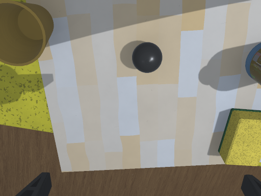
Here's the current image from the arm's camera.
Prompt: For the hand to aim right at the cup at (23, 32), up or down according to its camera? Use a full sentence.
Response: To be aimed dead at the cup at (23, 32), I should move in my camera view up.

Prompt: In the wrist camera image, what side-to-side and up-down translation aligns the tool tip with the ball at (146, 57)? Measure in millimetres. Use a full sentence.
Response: The end effector points straight at the ball at (146, 57) after shifting 12 mm right and 7 mm up.

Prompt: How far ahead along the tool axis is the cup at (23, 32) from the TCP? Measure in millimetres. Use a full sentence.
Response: The remaining forward travel before the fingers are even with the cup at (23, 32) is 248 mm.

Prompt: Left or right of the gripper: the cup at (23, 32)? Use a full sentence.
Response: The side of the gripper that the cup at (23, 32) is on is the left.

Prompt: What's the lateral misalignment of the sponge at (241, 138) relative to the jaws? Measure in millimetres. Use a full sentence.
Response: With respect to the gripper tips, the lateral displacement of the sponge at (241, 138) is 168 mm right.

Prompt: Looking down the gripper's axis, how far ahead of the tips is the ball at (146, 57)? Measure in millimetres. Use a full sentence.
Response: Projected onto the approach axis, the distance from the fingertips to the ball at (146, 57) comes to 215 mm.

